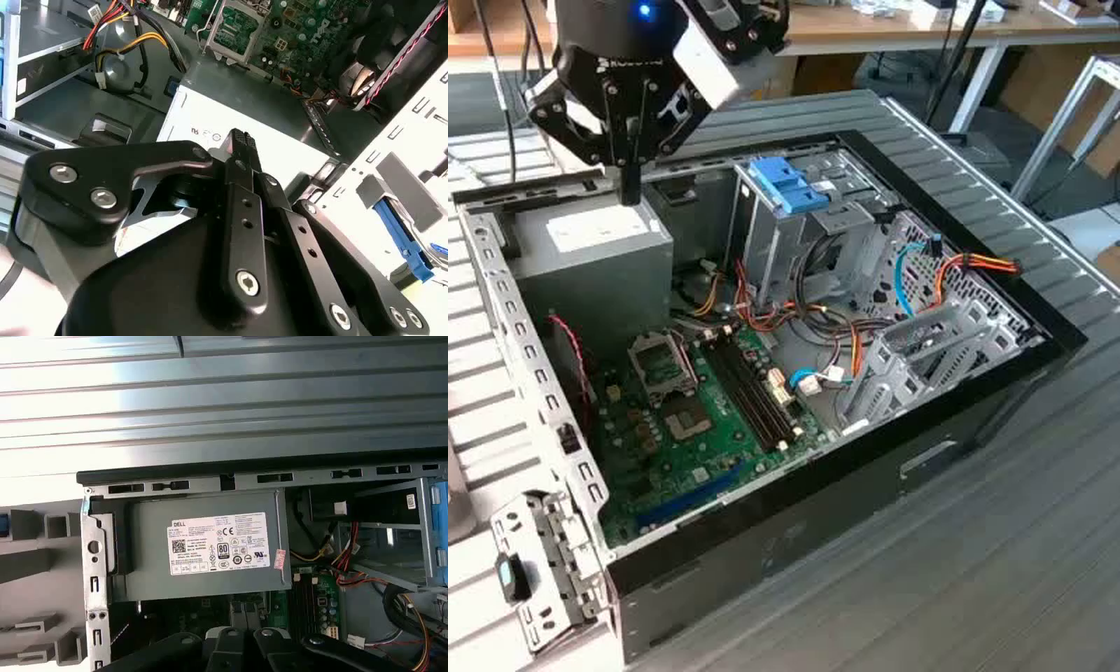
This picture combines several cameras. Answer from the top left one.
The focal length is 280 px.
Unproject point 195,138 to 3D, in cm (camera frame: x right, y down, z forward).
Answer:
(-2.1, -2.2, 21.5)

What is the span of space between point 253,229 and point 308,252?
19mm

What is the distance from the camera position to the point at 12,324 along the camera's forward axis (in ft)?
1.221

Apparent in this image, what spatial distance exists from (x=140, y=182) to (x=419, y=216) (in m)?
0.313

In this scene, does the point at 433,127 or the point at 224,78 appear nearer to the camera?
the point at 224,78

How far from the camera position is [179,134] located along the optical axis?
21.3 cm

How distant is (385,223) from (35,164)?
1.315 feet

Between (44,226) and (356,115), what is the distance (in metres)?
0.248

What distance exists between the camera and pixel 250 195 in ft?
0.319

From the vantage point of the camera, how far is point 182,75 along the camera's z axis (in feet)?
1.098

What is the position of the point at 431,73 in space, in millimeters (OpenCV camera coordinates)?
(128, -58, 169)

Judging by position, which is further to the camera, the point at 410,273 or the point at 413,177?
the point at 410,273

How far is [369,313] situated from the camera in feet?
0.266

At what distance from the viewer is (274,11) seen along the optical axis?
284 mm

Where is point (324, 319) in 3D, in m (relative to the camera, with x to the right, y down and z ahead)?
(0.023, 0.034, 0.062)

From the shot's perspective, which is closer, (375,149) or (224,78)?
(375,149)

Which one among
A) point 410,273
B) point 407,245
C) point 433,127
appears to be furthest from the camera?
point 410,273

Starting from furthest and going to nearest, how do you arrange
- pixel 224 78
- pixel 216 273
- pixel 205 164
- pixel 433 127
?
pixel 433 127 → pixel 224 78 → pixel 205 164 → pixel 216 273

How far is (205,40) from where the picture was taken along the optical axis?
294 millimetres

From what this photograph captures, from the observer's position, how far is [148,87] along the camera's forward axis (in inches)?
13.67

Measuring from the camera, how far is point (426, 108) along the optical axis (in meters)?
0.178

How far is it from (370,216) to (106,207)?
48.6 centimetres

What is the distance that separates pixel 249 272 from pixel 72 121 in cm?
26.5
